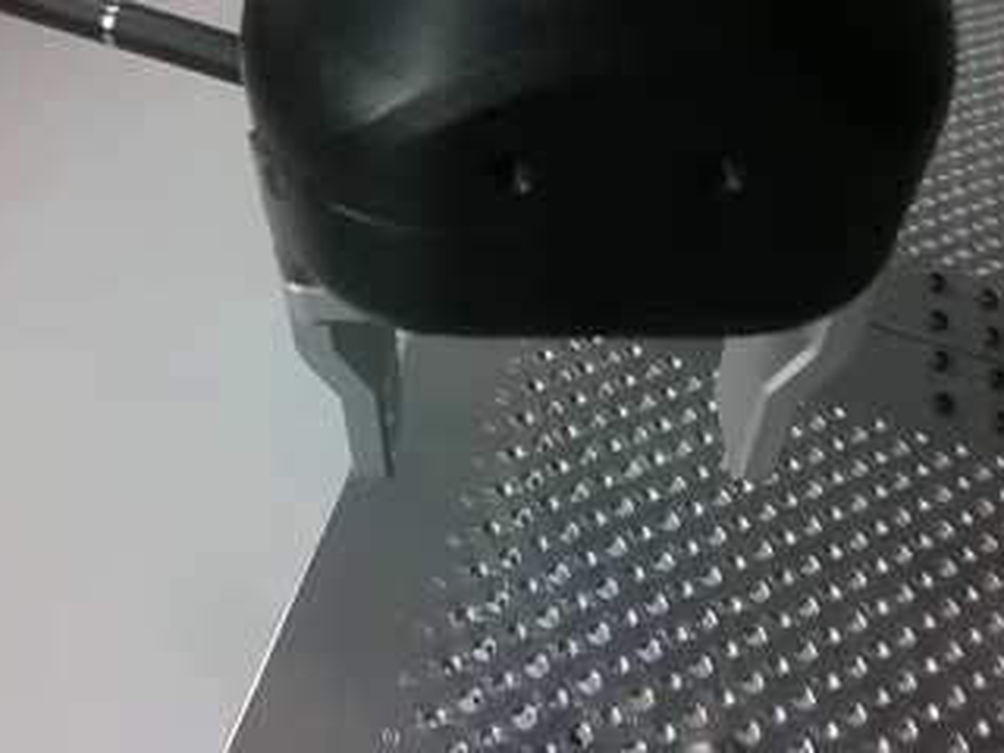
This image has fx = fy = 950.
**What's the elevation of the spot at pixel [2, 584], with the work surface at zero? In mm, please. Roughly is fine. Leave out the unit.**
0

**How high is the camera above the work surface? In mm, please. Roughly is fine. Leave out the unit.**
328

